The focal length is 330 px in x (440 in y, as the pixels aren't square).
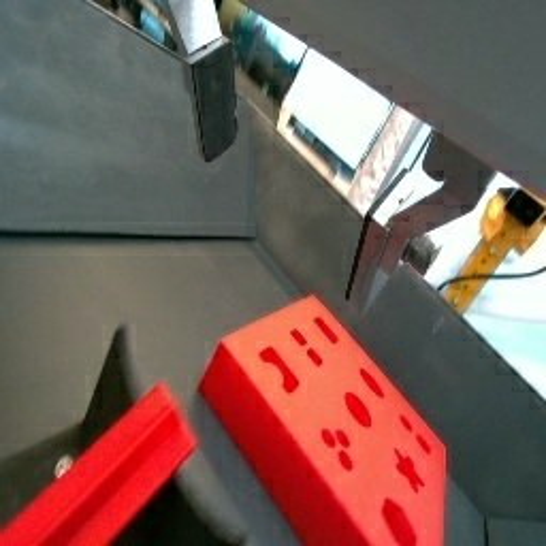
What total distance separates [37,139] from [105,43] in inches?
5.38

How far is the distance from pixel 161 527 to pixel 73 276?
20.9 centimetres

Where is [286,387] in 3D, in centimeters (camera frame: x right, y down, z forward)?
(2.0, 8.6, 33.6)

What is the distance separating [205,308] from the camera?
1.348 feet

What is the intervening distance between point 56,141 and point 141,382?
212 millimetres

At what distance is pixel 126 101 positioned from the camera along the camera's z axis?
1.374 ft

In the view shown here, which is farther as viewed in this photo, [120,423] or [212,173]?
[212,173]

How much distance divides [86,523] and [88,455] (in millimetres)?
23

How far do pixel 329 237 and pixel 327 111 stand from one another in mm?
2021

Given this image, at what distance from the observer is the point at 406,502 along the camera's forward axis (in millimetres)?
304

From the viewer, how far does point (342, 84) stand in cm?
235.0

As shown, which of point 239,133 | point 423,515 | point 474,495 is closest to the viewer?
point 423,515

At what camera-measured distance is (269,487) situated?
0.946 ft

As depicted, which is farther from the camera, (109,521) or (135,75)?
(135,75)

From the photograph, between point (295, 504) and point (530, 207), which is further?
point (530, 207)

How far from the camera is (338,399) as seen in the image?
0.349 meters

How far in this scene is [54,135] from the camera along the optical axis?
1.112 ft

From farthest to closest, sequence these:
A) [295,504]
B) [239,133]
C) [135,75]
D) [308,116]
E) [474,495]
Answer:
[308,116], [239,133], [474,495], [135,75], [295,504]

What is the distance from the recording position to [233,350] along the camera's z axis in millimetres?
301

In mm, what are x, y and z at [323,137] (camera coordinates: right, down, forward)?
(408, -738, 2415)

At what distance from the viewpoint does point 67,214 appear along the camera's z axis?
34.4 centimetres

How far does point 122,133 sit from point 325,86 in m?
2.270

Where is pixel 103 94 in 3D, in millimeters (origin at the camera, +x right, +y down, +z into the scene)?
(-194, -158, 391)
